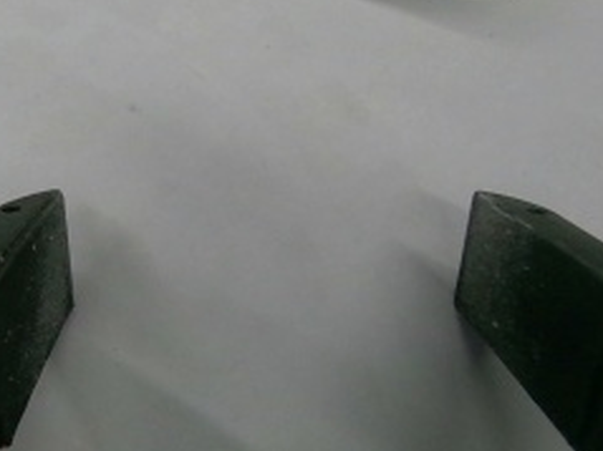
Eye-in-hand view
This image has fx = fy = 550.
Depth-wise, which is further back, the surface at (89, 127) or the surface at (195, 437)? Farther: the surface at (89, 127)
Checking: how far is the surface at (11, 195) from my camera right now? It's roughly 10.7 centimetres from the lens.
What's the range from the camera to the surface at (447, 260)? Estimated at 11.4 centimetres.
How far does the surface at (198, 79) lie from the point of view of this shot? Estimated at 12.6 centimetres.
what depth is the surface at (79, 64) at 12.4 centimetres from the camera.
is the surface at (46, 442) further away than 15 centimetres from cam
Answer yes or no. no
I want to know how far the surface at (89, 127) is from the surface at (195, 437). Around 6.9 centimetres.
